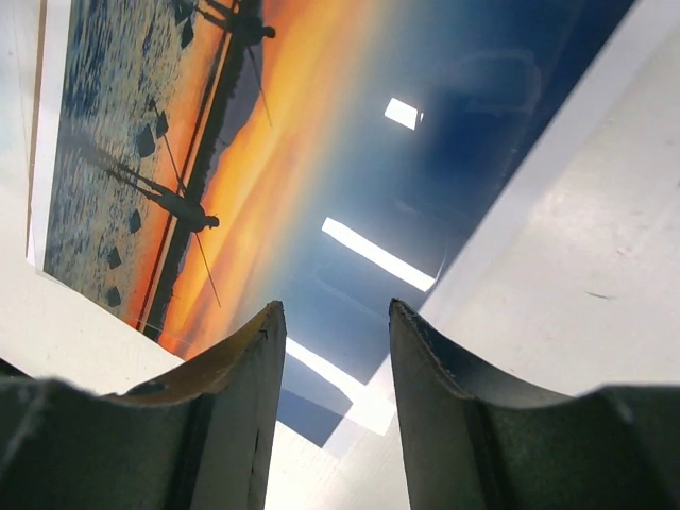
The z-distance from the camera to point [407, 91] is 8.0 inches.
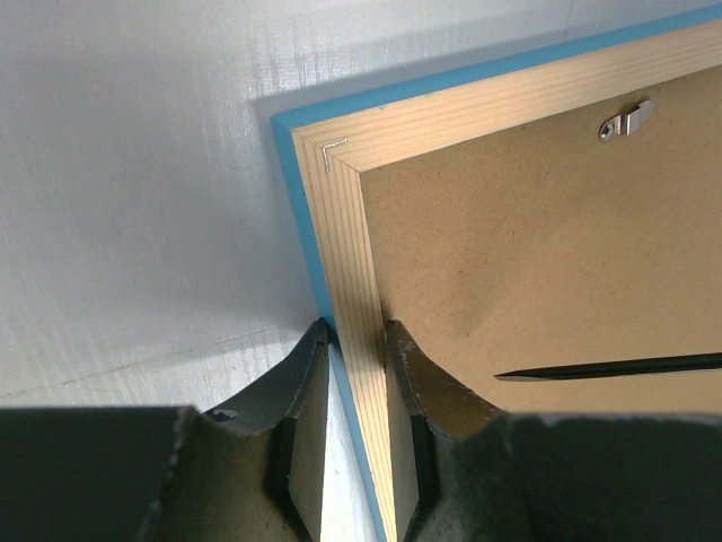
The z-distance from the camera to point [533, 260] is 6.3 inches.
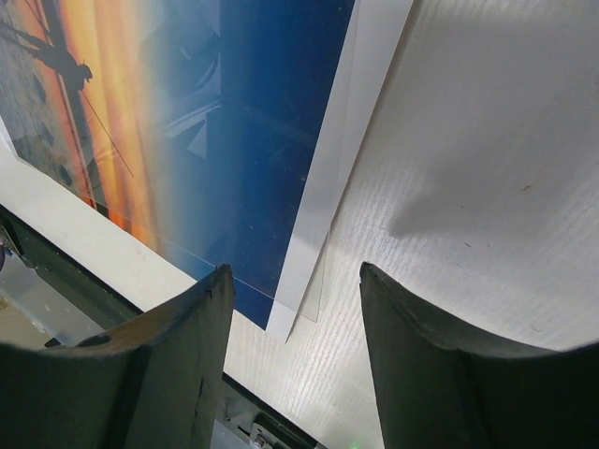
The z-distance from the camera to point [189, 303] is 4.0 inches.
